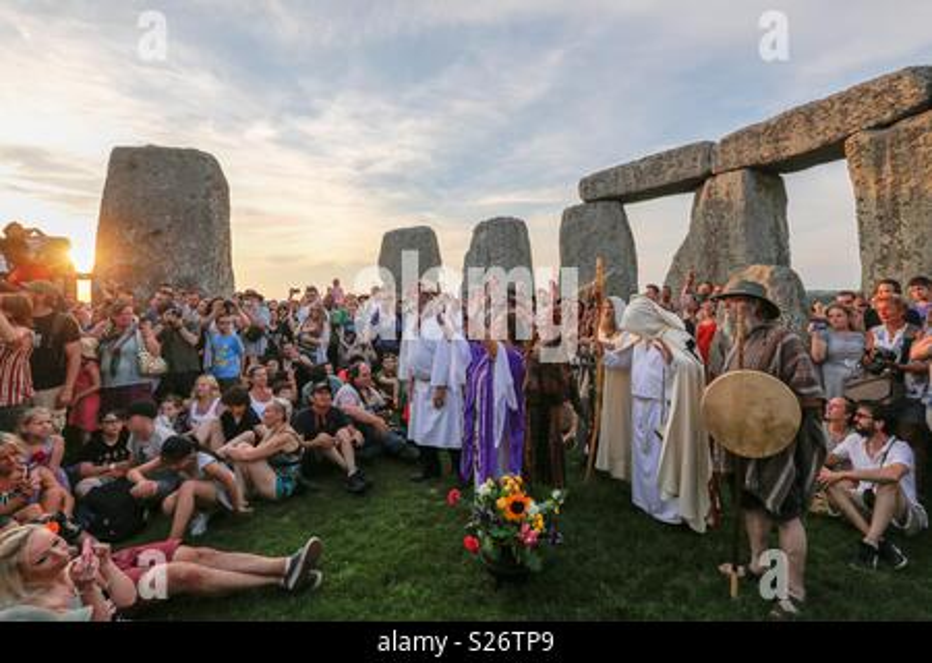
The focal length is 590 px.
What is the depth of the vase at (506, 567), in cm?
368.6
